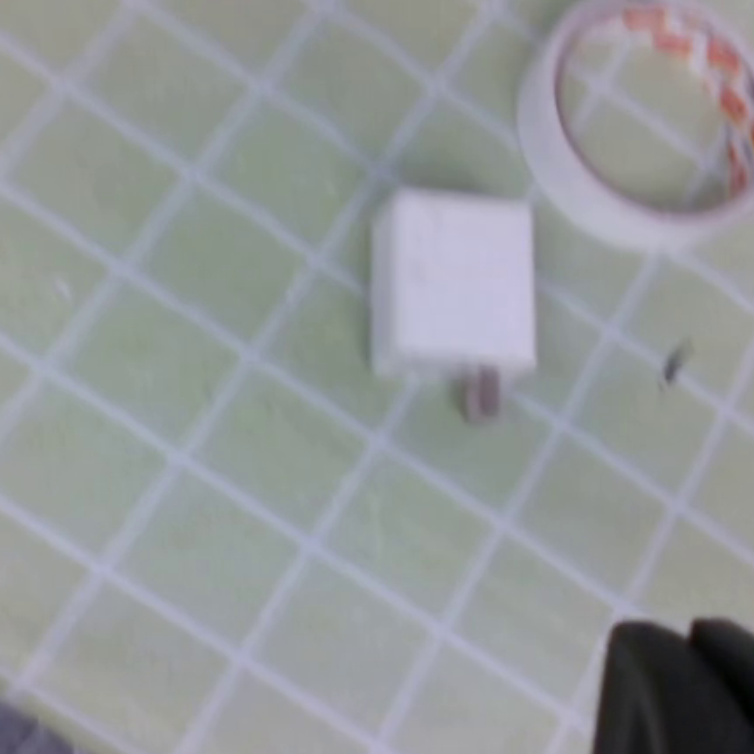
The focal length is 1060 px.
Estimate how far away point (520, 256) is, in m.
0.348
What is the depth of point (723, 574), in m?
0.377
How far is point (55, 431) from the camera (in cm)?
32.9
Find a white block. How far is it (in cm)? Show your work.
Pixel: (450, 256)
Edge pixels: (452, 377), (457, 195)
Size in pixels = sqrt((457 - 452)^2 + (377 - 195)^2) = 182 px
Actual size: about 5.9 cm
Depth = focal length * actual size / size in pixels = 1060 * 5.9 / 182 = 34.4 cm
